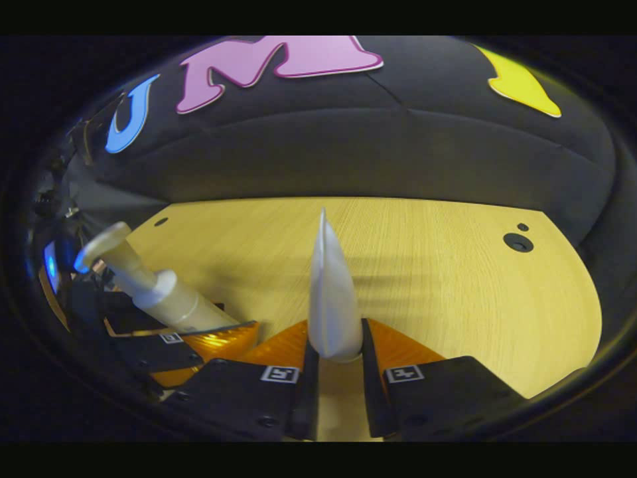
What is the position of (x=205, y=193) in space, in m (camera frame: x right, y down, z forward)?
(-0.337, -0.158, 0.503)

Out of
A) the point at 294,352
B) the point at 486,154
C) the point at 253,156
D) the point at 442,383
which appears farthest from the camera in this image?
the point at 253,156

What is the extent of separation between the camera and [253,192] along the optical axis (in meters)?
0.458

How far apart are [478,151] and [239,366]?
39.9 cm

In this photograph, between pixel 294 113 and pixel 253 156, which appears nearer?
pixel 294 113

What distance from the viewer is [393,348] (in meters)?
0.088

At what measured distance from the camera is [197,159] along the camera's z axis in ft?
1.236

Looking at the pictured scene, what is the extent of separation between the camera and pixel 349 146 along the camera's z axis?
0.292m

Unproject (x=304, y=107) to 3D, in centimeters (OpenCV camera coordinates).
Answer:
(-2.9, -23.3, 24.1)

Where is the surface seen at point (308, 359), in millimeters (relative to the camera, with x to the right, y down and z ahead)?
(-7, 67, 82)

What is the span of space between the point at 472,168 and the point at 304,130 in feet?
0.964

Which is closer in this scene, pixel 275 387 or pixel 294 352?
pixel 275 387

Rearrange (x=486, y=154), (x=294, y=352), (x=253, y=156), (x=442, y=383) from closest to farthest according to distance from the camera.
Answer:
1. (x=442, y=383)
2. (x=294, y=352)
3. (x=486, y=154)
4. (x=253, y=156)

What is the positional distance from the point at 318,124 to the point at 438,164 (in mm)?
212

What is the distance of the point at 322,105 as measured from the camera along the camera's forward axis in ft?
0.761

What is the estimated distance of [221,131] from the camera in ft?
0.987

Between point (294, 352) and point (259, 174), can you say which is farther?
point (259, 174)

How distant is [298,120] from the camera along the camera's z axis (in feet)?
0.868

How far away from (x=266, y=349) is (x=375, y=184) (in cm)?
35.1

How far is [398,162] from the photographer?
296 millimetres

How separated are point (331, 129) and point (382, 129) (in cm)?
7.9

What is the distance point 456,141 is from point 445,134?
0.023 meters

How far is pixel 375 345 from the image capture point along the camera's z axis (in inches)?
3.73
